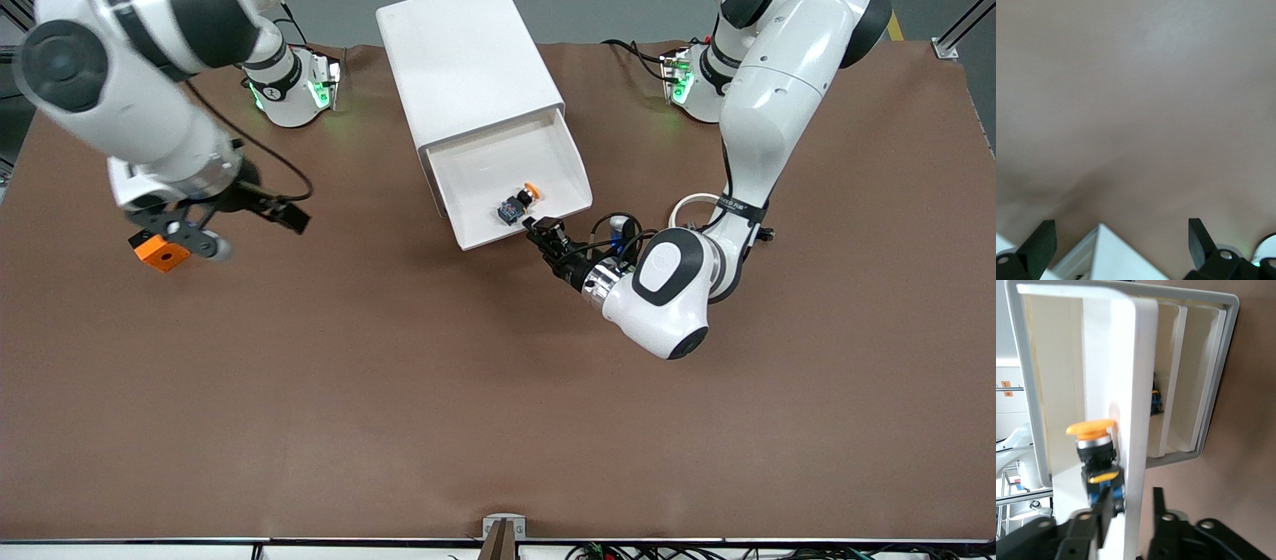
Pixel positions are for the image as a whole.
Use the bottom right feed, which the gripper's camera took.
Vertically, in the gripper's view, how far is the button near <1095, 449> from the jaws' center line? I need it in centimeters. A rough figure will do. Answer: Relative to where the jaws point in the wrist view, the button near <1095, 449> is 4 centimeters up.
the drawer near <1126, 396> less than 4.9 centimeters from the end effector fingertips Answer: no
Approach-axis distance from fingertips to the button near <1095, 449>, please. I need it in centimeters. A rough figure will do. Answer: The forward distance from the fingertips along the approach axis to the button near <1095, 449> is 2 centimeters.
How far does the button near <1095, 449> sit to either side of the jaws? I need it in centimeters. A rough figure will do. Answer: The off-center distance of the button near <1095, 449> from the gripper centerline is 3 centimeters to the left.
